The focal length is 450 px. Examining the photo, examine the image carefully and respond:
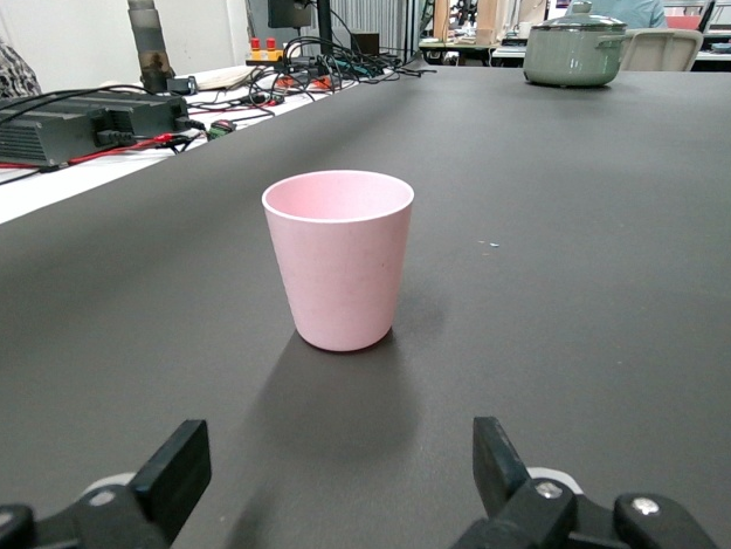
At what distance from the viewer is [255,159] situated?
0.59m

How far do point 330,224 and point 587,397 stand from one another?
0.15 m

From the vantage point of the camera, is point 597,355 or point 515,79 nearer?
point 597,355

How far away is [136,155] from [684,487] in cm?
68.0

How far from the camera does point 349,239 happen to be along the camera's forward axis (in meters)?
0.20

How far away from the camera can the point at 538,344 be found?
0.25m

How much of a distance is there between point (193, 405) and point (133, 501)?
4.52 inches

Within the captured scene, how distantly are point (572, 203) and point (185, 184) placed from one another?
411 millimetres

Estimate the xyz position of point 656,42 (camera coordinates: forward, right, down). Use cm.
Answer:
(192.1, 125.3, -99.7)

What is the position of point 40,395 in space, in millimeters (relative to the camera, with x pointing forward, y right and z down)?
(223, -160, 59)

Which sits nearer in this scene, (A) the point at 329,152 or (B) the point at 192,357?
(B) the point at 192,357

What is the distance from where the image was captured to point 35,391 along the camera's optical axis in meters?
0.23

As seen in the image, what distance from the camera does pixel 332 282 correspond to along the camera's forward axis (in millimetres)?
218

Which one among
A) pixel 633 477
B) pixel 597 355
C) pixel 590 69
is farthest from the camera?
pixel 590 69

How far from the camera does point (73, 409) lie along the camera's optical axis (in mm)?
214

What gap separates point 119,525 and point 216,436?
4.24 inches

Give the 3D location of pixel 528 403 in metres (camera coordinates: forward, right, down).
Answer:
(0.213, 0.077, 0.061)

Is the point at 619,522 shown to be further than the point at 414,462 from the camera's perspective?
No

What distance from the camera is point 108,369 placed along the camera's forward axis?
0.785 feet

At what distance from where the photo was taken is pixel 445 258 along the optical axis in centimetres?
34.4

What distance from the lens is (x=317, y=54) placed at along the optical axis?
1437 mm

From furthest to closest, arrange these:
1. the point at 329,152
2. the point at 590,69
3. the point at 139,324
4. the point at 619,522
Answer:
the point at 590,69, the point at 329,152, the point at 139,324, the point at 619,522

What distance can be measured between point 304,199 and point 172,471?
164mm
